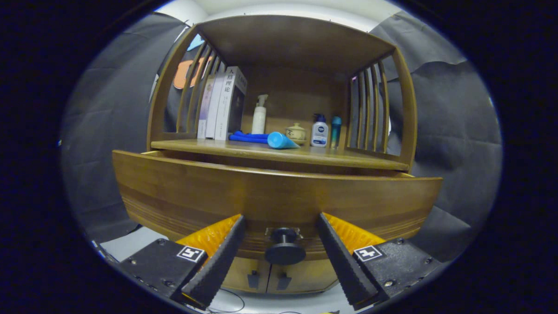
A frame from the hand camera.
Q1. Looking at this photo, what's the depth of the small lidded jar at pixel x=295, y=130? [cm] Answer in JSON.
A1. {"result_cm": 46.9}

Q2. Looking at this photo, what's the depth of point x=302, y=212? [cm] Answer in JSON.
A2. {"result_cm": 13.6}

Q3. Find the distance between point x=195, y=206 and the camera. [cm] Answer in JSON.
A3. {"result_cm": 13.3}

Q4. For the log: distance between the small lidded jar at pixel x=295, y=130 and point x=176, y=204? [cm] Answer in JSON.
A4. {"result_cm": 40.9}

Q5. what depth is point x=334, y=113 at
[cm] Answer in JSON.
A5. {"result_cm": 52.4}

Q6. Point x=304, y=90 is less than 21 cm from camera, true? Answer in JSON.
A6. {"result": false}

